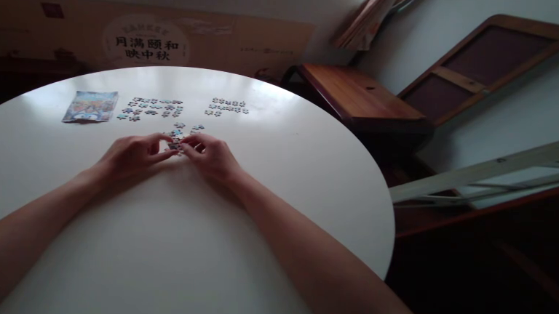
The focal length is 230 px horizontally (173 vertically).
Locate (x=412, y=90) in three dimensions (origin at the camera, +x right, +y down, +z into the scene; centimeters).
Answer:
(70.5, -50.2, 144.9)

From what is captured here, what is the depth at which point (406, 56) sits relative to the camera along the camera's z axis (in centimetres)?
143.8

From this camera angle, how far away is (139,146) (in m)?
0.313

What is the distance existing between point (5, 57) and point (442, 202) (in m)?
2.695

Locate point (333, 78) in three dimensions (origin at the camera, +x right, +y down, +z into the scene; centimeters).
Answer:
(31.4, -61.2, 140.8)

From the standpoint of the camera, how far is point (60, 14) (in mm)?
832

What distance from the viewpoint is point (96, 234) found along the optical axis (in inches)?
10.77

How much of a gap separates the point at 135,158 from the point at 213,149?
0.393ft

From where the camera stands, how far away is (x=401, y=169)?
1.538 m

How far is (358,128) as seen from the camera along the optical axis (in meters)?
1.251

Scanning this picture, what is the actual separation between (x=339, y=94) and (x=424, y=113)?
42.7 centimetres

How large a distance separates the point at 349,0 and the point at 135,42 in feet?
4.417

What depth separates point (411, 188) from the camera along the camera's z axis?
1.076 metres

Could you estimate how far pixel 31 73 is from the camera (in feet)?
3.446

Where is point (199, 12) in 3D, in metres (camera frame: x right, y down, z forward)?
(-0.435, -1.099, 1.089)

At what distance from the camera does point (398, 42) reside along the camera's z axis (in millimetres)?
1449

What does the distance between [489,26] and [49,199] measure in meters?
1.680

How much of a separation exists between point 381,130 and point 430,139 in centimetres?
24.7
